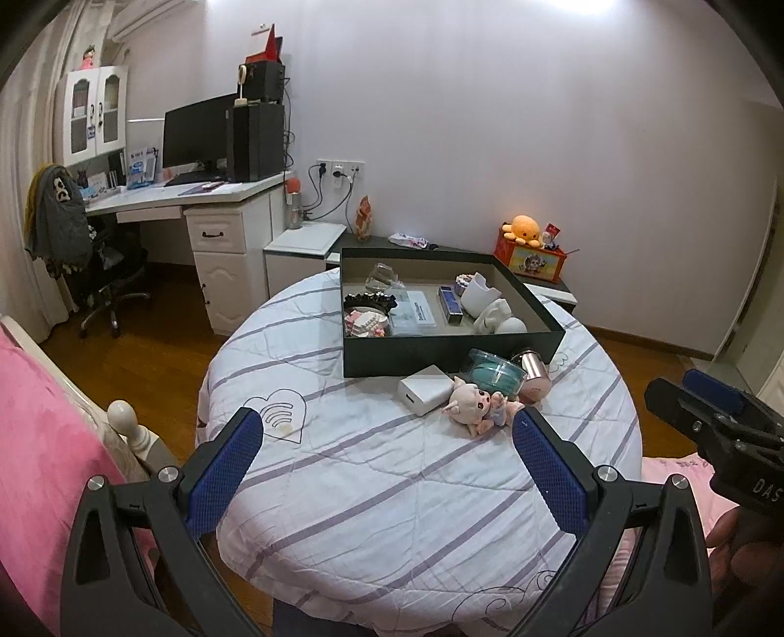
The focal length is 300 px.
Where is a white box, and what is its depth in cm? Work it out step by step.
Position in the image: (428, 388)
Edges: (403, 402), (447, 376)
Size in the image = sqrt((447 - 403)^2 + (402 - 376)^2) = 51 px
True size: about 5.3 cm
Depth = focal length * true size / size in the image = 300 * 5.3 / 51 = 31.2 cm
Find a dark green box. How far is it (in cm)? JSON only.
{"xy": [423, 270], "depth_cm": 50.2}
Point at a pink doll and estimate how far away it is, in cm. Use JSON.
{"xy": [477, 410], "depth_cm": 26.5}
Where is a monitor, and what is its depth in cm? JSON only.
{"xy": [194, 129], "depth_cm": 109.2}
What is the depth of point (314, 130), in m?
1.237
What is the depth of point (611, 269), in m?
1.414
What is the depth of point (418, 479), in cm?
22.6
